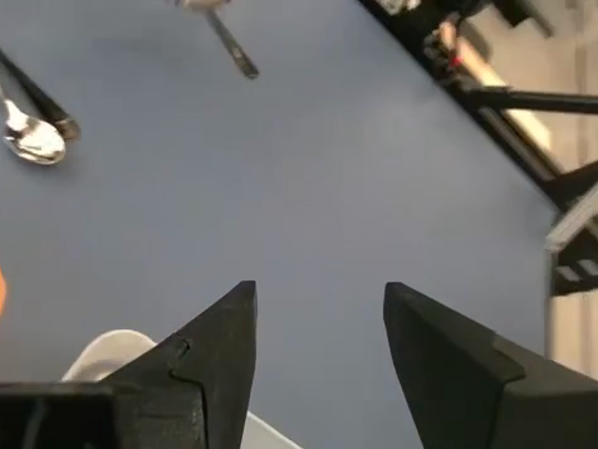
Of point (266, 74) and point (493, 147), which is a longer way from the camera? Reply in plain English.
Answer: Point (493, 147) is the more distant one.
Of point (581, 195) and point (0, 331), which is a longer way from the camera? Reply in plain English.
Answer: Point (581, 195) is the more distant one.
Of point (464, 106) and point (388, 103), which is a longer way from the camera? Reply in plain English.
Answer: Point (464, 106) is the more distant one.
I'd like the distance from the camera to point (52, 55). I need it in meters. No need to be exact. Reply in plain English.
Answer: It's about 0.29 metres away.
I want to know how far point (52, 55) is from point (0, 331). I need it in meters. No need to be exact. Reply in plain English.
Answer: approx 0.20 metres
